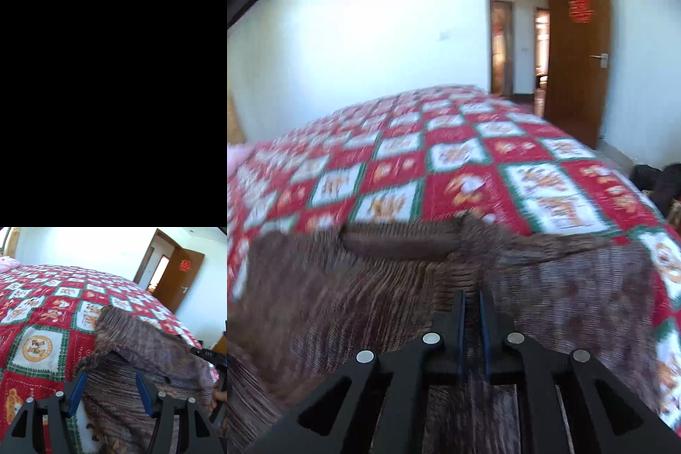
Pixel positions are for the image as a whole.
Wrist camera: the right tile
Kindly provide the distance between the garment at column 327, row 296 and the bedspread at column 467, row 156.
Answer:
The vector from the garment at column 327, row 296 to the bedspread at column 467, row 156 has a length of 23.6cm.
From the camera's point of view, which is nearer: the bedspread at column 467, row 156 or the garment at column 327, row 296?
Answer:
From the camera's viewpoint, the closer of the bedspread at column 467, row 156 and the garment at column 327, row 296 is the garment.
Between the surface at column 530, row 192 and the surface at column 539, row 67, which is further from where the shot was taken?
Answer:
Between the surface at column 539, row 67 and the surface at column 530, row 192, the greater distance from the camera belongs to the surface at column 539, row 67.
